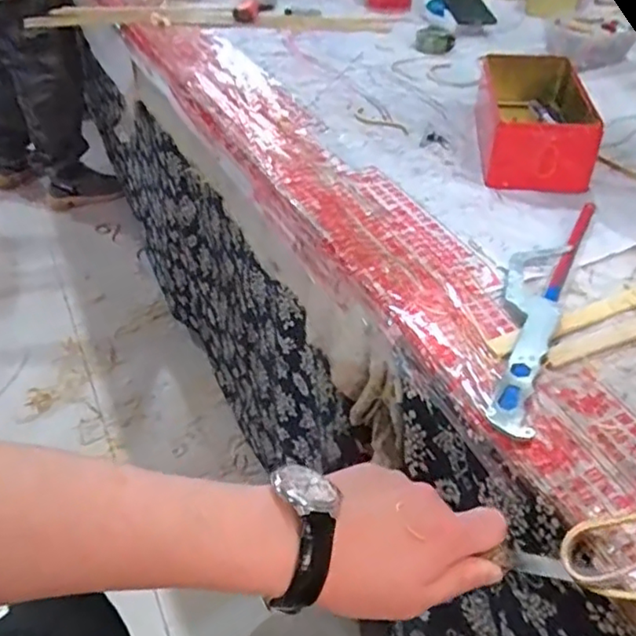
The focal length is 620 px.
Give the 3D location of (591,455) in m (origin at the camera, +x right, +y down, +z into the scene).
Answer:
(0.185, 0.093, 0.419)

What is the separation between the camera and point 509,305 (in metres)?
0.531

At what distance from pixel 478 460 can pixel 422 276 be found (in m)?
0.170

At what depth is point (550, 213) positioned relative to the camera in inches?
25.44

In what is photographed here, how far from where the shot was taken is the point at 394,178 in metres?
0.691

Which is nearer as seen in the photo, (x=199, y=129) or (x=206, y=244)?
(x=199, y=129)

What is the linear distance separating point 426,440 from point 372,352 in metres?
0.090

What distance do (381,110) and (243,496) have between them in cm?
65.4

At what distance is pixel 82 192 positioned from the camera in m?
1.880

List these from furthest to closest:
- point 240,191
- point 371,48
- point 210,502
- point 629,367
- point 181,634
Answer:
point 371,48, point 181,634, point 240,191, point 629,367, point 210,502

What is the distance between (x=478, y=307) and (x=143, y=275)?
1.236 meters

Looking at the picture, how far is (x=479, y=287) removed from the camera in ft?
1.794

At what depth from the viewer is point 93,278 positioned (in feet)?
5.209

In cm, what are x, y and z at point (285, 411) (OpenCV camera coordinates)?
(-4.7, 13.5, 89.6)

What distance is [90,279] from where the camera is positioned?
1.589m

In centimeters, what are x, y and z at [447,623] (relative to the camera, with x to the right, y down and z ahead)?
(12.9, 30.6, 62.0)

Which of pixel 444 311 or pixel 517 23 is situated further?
pixel 517 23

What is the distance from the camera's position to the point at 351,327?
1.933 feet

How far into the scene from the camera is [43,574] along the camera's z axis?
0.960ft

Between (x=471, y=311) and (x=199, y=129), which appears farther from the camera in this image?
(x=199, y=129)

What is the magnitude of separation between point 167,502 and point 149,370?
1152 mm

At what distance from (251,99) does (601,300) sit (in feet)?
1.843

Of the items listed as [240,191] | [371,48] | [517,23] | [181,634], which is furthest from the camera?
[517,23]
